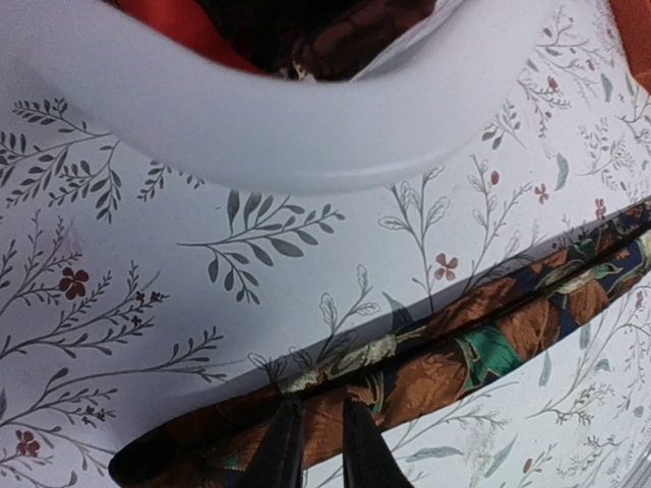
Comparing the surface at 44,423 and the surface at 363,55, the smaller distance from the camera belongs to the surface at 363,55.
Measured from the camera, the closer of the surface at 62,275 and the surface at 551,341 is the surface at 62,275.
The distance from the camera to the surface at 215,373 is 13.0 cm.
The estimated depth of the surface at 451,314 from the camera is 14.5 cm.
From the viewpoint of this photo, the surface at 517,160 is 17.2 cm away.
distance from the surface at 363,55 to the surface at 215,373 is roughly 12.5 cm
